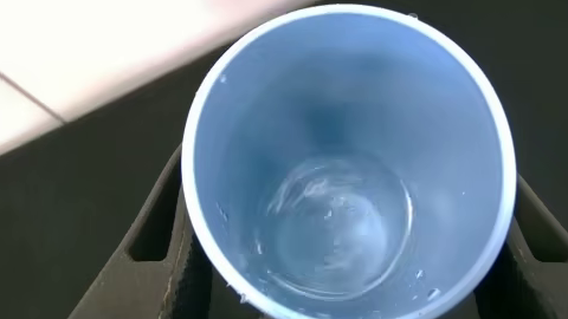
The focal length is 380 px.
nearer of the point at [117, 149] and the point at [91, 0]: the point at [91, 0]
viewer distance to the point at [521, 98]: 0.388 m
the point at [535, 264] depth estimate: 0.075 m
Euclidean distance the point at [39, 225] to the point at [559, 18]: 0.599 m
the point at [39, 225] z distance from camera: 0.381 m
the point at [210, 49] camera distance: 0.442 m
